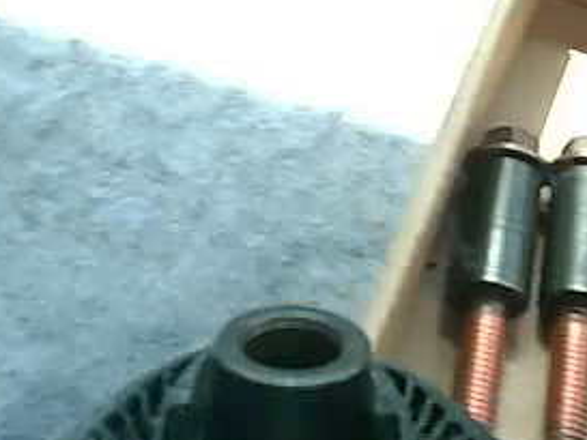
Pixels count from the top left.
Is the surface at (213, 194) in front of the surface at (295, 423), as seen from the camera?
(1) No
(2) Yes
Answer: (1) No
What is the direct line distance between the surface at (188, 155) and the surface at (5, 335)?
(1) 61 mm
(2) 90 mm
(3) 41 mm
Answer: (1) 61 mm
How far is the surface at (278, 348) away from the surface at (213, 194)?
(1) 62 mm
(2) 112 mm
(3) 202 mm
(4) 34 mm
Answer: (2) 112 mm
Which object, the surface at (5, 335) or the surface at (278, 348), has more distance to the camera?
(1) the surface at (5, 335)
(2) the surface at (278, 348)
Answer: (1) the surface at (5, 335)
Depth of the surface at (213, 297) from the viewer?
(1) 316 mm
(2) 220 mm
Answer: (2) 220 mm
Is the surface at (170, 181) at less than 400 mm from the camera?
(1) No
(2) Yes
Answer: (2) Yes
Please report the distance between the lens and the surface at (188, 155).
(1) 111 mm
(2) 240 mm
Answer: (2) 240 mm
